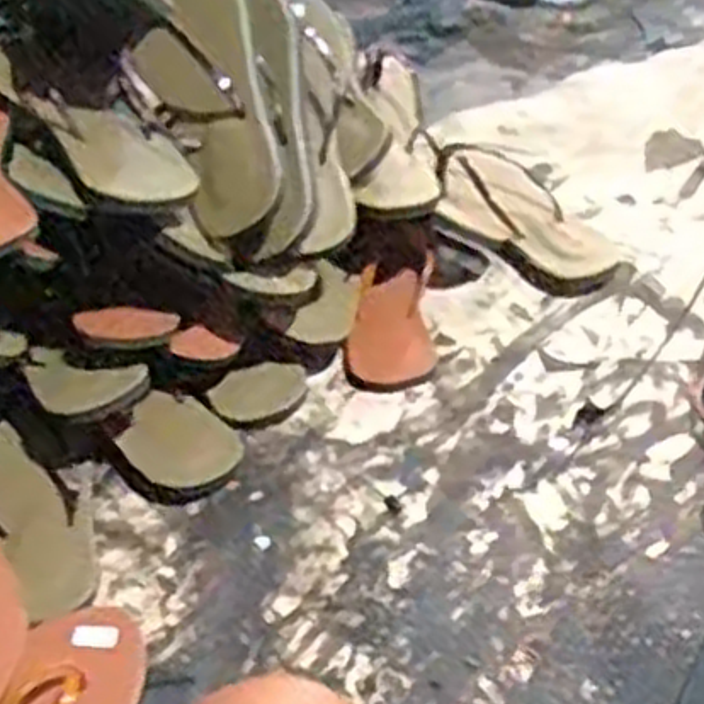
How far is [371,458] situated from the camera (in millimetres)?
823

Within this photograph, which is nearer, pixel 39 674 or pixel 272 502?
pixel 39 674

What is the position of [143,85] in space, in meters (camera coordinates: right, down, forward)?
(-0.150, -0.194, 0.878)

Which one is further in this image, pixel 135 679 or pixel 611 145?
pixel 611 145

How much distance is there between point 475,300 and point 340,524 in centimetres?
24.4

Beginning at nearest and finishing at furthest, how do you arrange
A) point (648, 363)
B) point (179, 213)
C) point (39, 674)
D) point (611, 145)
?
point (39, 674) < point (179, 213) < point (648, 363) < point (611, 145)

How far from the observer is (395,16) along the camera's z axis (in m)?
1.262

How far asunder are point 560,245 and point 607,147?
0.588ft

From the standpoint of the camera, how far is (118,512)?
0.809 meters

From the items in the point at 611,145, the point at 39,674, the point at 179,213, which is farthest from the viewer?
the point at 611,145

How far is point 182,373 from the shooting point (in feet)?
2.770

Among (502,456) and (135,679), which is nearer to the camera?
(135,679)

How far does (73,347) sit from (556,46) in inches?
26.14

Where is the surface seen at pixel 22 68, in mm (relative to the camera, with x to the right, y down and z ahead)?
(-229, -198, 857)

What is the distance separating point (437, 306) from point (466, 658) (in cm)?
32.4

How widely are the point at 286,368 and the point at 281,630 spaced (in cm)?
22.1

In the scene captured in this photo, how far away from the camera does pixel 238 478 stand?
0.820 metres

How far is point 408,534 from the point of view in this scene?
2.517 feet

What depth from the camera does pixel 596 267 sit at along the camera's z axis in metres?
0.925

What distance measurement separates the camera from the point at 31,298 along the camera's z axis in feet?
2.518

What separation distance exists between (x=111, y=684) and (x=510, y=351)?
383 mm

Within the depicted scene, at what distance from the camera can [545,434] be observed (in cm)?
81.5

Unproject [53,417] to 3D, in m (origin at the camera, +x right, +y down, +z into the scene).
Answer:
(-0.203, 0.046, 0.813)
